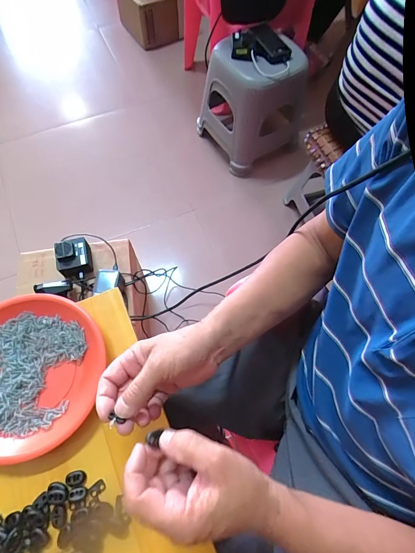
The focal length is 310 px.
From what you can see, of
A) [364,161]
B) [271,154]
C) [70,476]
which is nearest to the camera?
[364,161]

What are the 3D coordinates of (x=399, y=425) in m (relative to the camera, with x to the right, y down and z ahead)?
(0.180, 0.140, 0.288)

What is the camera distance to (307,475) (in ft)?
1.381

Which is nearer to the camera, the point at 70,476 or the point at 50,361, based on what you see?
the point at 70,476

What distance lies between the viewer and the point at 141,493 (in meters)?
0.245

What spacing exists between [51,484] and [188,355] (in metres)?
0.226

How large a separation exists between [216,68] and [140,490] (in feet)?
3.746

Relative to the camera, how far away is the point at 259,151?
1.113 meters

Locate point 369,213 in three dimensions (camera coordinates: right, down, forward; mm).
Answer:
(156, -61, 296)

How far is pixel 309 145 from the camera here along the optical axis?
87.6cm

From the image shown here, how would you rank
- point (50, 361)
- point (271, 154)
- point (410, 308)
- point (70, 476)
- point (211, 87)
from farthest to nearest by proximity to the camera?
point (271, 154), point (211, 87), point (50, 361), point (70, 476), point (410, 308)

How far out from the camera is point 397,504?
1.179ft

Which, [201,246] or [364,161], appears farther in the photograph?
[201,246]

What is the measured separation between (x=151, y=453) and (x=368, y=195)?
31.5cm

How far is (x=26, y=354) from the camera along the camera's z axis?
401 millimetres

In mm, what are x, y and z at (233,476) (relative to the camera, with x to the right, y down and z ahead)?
(22, 167, 256)

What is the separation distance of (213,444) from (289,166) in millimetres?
1169

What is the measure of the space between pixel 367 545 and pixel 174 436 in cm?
19.7

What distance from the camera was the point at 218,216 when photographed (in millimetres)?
1101

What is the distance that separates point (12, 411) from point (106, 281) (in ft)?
1.166

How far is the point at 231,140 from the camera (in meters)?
1.057

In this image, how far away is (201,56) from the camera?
1455 mm

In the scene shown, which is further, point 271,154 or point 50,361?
point 271,154
